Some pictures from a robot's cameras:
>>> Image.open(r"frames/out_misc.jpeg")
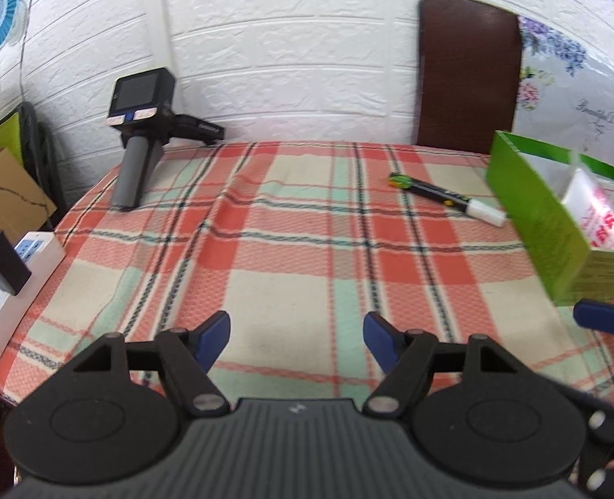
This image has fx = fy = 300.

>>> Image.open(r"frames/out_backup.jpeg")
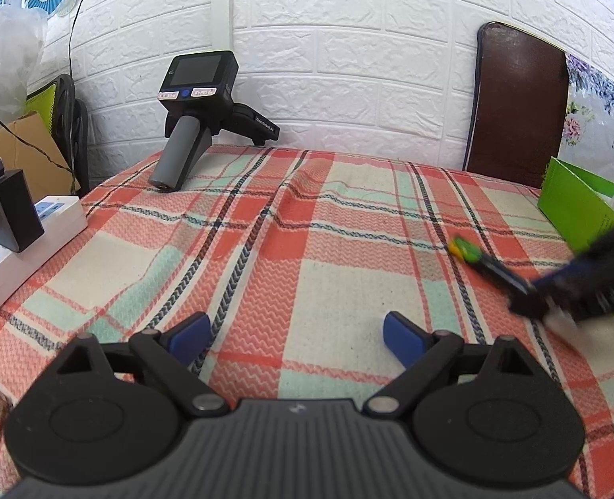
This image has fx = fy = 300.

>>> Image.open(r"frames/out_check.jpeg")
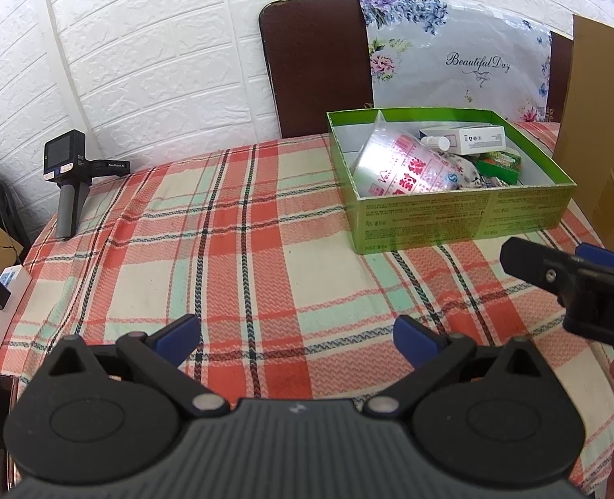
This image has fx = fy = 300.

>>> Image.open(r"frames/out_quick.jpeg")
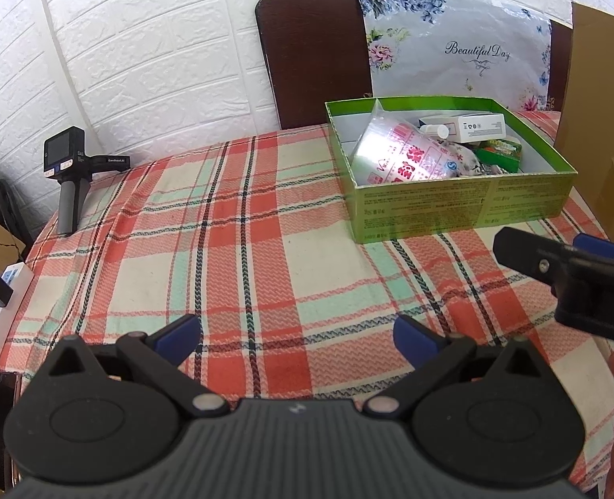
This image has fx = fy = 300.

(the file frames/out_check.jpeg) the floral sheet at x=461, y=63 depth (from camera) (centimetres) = 42.1
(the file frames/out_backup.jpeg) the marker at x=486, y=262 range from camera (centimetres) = 18.0
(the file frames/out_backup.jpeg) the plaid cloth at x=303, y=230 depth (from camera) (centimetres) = 22.1
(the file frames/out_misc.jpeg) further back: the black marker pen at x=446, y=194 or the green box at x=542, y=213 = black marker pen
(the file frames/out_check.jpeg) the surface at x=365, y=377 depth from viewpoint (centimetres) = 19.9
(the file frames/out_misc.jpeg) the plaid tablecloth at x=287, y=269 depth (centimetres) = 22.7
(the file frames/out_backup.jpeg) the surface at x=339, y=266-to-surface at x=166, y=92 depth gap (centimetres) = 9.3
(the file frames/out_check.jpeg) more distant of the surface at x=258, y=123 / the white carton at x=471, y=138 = surface at x=258, y=123
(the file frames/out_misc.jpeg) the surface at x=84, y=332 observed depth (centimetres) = 18.0
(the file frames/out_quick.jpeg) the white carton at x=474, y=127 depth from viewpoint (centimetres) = 28.3
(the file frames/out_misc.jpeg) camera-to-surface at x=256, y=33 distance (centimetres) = 33.4
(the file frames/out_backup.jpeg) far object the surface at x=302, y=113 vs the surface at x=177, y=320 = surface at x=302, y=113
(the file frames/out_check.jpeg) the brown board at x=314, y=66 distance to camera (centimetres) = 42.5
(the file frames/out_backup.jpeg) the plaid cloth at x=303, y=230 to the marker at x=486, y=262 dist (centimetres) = 13.7
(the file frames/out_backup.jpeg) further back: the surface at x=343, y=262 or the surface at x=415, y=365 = surface at x=343, y=262
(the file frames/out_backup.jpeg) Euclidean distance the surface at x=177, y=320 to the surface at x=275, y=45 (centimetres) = 39.3
